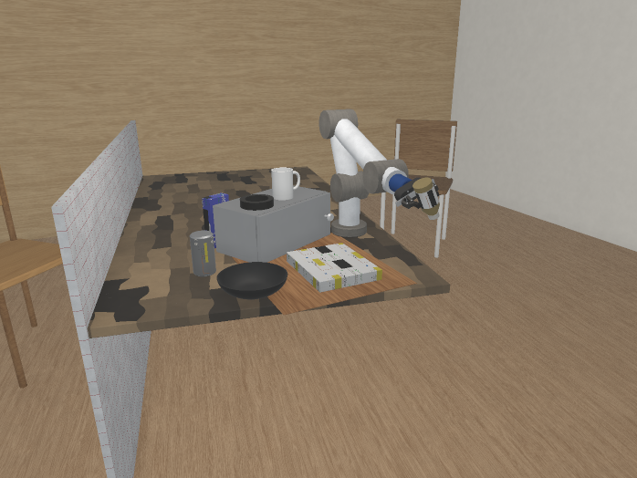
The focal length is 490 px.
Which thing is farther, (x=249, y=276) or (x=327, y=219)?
(x=327, y=219)

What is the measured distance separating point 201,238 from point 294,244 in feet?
1.099

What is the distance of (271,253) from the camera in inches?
59.18

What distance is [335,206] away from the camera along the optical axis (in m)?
2.094

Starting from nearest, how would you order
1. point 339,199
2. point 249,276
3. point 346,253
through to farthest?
point 249,276 < point 346,253 < point 339,199

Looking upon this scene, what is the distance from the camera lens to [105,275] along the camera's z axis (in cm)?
140.6

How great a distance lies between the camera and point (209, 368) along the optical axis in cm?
208.0

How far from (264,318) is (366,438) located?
3.156 feet

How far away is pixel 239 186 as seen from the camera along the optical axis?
2.448 meters

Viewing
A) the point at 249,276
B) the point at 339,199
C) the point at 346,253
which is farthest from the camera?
the point at 339,199

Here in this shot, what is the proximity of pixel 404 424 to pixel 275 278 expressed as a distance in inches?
32.16

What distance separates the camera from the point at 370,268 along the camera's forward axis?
1.374 m

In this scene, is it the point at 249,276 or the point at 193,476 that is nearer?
the point at 249,276

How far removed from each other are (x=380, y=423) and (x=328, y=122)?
3.567 ft

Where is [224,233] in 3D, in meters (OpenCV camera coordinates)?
(-0.299, -0.019, 1.542)

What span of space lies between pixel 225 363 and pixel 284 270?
3.169 ft

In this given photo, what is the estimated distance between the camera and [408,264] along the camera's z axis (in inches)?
58.62

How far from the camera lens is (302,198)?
1.619 m

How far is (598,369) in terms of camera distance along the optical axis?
2061 millimetres

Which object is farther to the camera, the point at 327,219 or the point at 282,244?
the point at 327,219

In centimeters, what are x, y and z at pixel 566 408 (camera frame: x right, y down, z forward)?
(93.5, 63.9, 183.2)

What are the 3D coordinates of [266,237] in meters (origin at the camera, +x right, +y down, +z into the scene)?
(-0.156, -0.004, 1.472)

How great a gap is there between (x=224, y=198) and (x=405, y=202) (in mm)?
619
